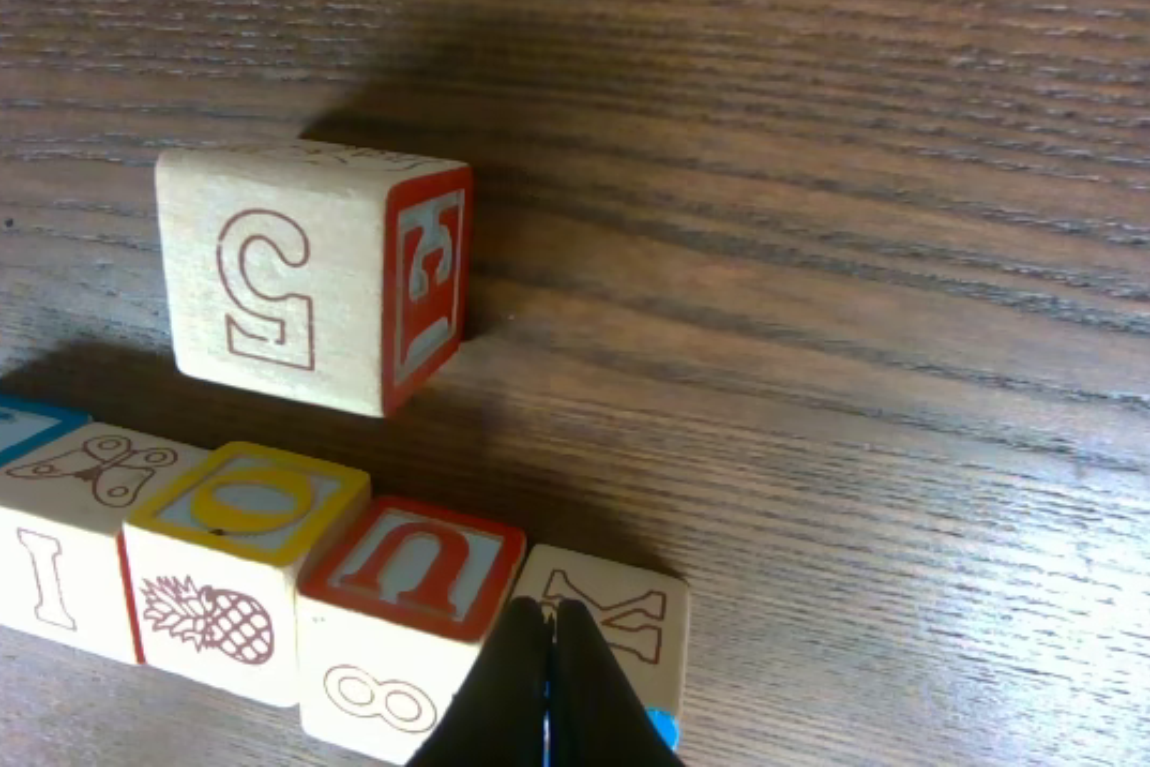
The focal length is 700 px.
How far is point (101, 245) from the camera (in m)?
0.126
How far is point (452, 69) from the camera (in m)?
0.100
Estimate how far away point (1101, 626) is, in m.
0.107
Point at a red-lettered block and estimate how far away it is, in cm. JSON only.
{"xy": [405, 588], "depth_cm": 10.9}
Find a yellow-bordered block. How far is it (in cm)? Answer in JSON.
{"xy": [234, 530], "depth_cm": 11.2}
